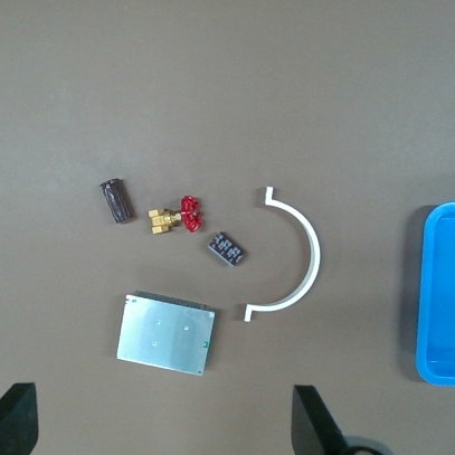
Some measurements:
### If you convert top-origin pixel y to y-up coordinates using y' = height - y, which has the smaller y', the white curved bracket or the red valve? Format: JSON
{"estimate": "the white curved bracket"}

### Printed on a clear overhead transparency and flipped over, which side of the white curved bracket would the red valve show up on, left or right? Format: JSON
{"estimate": "right"}

### If the red valve and the white curved bracket were both pushed rightward across the camera's view, which of the white curved bracket or the red valve would be in the lead? Format: JSON
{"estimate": "the white curved bracket"}

